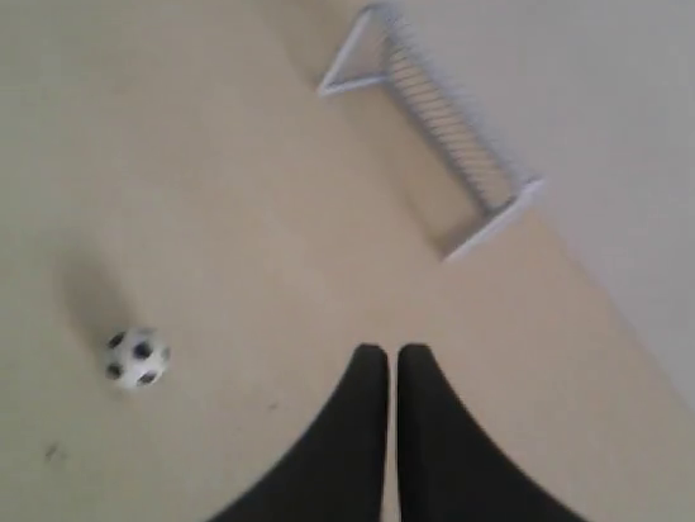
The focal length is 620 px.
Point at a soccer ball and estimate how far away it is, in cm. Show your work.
Location: (136, 356)
Edges: (136, 328), (136, 388)
Size in the image = 388 - 328 = 60 px
Actual size ≈ 3.4 cm
Depth = focal length * actual size / size in the image = 620 * 3.4 / 60 = 35.1 cm
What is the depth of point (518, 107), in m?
0.635
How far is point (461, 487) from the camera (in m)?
0.072
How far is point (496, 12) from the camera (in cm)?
61.8
